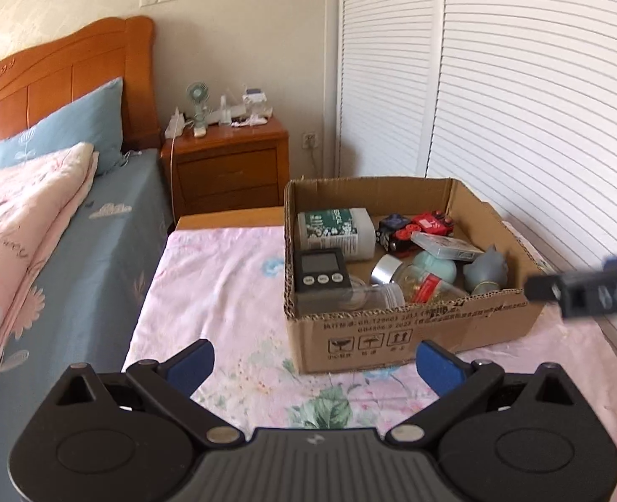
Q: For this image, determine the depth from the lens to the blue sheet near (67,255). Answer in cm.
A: ~55.0cm
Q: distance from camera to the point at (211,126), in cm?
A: ~117.3cm
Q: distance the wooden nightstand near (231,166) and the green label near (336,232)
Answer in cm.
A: ~87.1cm
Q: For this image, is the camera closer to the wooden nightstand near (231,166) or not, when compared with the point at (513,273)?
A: nope
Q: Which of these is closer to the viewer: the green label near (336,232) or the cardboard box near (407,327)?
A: the cardboard box
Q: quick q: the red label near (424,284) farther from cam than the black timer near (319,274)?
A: nope
